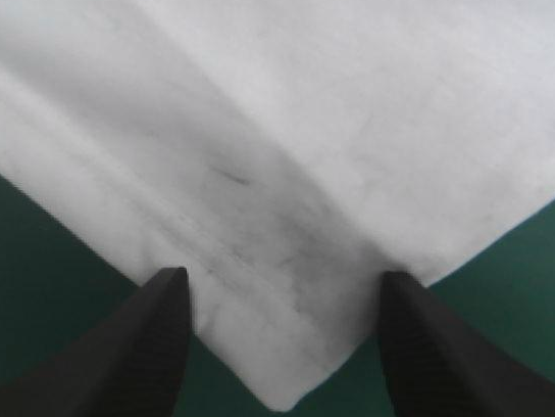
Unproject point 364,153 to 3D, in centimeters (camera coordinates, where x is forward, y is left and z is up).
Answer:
(10.8, -1.9, 1.2)

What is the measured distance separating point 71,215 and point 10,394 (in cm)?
5.4

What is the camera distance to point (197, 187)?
0.12 meters

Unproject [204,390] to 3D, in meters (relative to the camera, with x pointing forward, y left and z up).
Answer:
(0.137, 0.019, -0.048)

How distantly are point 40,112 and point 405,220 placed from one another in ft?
0.28

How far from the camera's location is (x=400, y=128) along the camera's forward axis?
104mm

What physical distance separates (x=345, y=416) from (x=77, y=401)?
0.08 meters

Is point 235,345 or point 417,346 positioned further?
point 235,345

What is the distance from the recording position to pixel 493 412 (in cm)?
6.8

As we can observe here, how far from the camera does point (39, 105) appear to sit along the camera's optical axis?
0.11m

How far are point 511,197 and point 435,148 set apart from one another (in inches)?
0.75

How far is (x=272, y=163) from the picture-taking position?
0.360 feet

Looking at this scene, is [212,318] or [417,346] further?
[212,318]

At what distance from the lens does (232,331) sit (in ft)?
0.42

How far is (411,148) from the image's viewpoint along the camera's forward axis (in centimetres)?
10.6

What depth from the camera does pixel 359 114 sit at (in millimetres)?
104

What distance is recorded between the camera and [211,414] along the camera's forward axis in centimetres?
14.1

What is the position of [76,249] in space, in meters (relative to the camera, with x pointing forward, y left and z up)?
(0.122, 0.048, -0.010)

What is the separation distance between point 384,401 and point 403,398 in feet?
0.07

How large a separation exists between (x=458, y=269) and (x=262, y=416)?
0.214 feet
